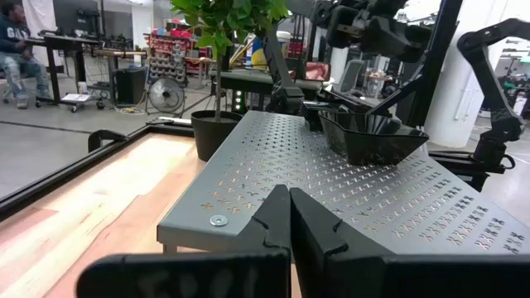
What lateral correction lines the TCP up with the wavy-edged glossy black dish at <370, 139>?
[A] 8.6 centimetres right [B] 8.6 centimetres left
A
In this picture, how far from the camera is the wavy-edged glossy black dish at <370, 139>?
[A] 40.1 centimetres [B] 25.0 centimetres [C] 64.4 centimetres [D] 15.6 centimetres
B
